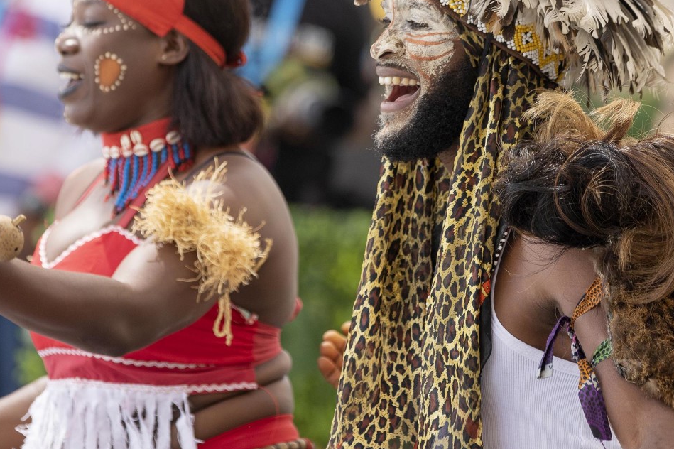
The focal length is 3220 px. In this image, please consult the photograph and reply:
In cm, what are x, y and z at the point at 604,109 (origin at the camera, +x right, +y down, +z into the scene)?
(40, -17, 478)

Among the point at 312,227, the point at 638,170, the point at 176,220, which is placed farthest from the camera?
the point at 312,227

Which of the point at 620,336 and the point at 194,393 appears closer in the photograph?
the point at 620,336

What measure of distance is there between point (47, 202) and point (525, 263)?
5330 mm

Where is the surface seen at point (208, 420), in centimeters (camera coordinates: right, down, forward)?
(-22, 34, 553)

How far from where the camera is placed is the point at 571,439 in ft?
14.9

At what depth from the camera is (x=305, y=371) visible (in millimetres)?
10263

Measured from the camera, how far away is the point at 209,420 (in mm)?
5529

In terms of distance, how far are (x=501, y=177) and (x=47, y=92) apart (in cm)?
633

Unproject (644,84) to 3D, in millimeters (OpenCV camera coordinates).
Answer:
(468, -213, 4889)

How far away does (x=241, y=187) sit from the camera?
5.55m

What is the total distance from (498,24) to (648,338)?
0.59 m

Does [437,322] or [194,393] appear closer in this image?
[437,322]

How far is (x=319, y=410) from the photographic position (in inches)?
399

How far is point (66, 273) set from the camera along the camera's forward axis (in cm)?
486

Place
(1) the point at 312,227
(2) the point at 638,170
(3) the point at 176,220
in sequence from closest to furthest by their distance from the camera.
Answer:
(2) the point at 638,170
(3) the point at 176,220
(1) the point at 312,227

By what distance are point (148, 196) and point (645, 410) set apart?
127cm

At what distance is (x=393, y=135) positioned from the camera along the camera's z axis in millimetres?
4834

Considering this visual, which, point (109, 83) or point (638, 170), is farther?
point (109, 83)

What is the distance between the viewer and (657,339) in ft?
14.1

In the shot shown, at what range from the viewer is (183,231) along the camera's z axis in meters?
5.14

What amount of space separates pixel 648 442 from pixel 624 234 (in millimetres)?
280

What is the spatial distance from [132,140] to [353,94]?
678 cm
